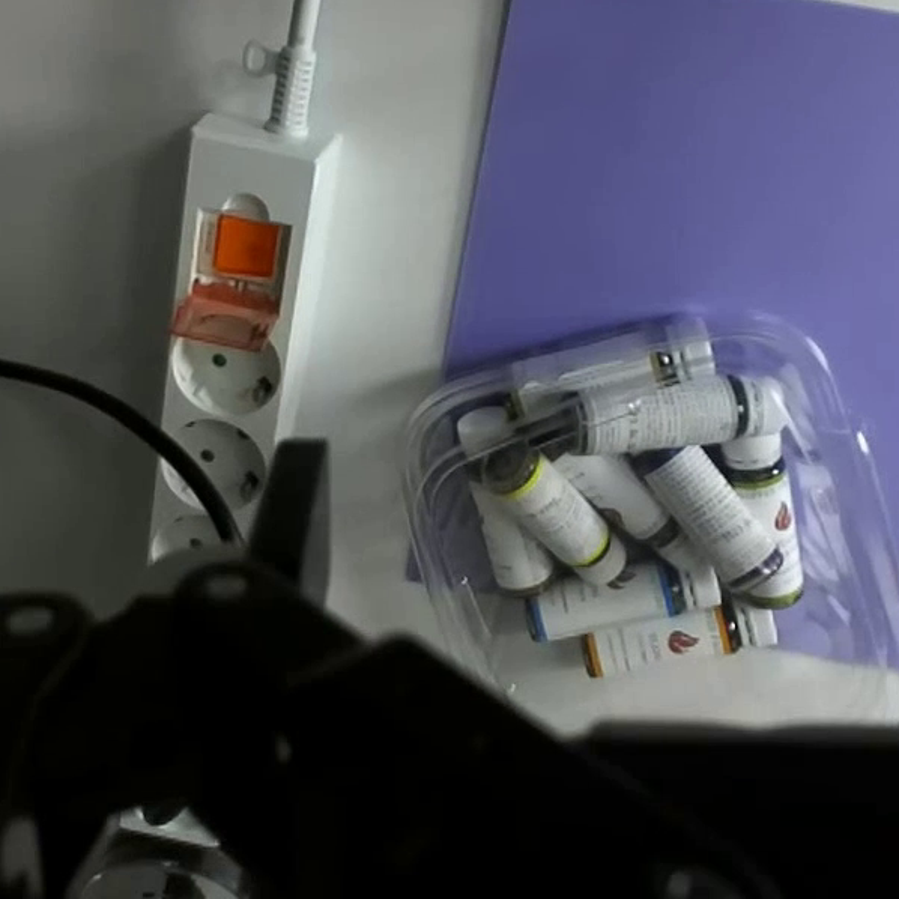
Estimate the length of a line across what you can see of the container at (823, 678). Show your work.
Real size: about 19.5 cm
Edges: (411, 528), (886, 516)
Size in pixels = sqrt((886 - 411)^2 + (528 - 516)^2) = 475 px
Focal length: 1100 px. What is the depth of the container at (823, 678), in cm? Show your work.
Depth = focal length * real size / size in pixels = 1100 * 19.5 / 475 = 45.2 cm
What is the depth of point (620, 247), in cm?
41.5
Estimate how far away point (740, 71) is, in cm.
38.5
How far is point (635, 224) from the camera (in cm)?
41.1
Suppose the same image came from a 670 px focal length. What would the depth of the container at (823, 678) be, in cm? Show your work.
Depth = focal length * real size / size in pixels = 670 * 19.5 / 475 = 27.5 cm
